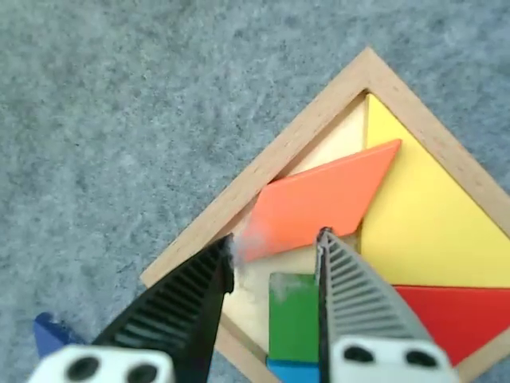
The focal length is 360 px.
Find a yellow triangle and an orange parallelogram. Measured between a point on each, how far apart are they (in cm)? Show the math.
Yellow triangle: pixel (430, 216), depth ≈ 12.5 cm
Orange parallelogram: pixel (319, 203), depth ≈ 12.5 cm
Difference in the image plane ≈ 3.9 cm
Depth difference = 12.5 - 12.5 = 0.0 cm
Straight-line distance = √(difference in the image plane² + depth difference²) = √(3.9² + 0.0²) = 3.9 cm
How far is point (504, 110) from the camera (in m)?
0.123
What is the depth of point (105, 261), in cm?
15.1
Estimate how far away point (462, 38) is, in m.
0.120
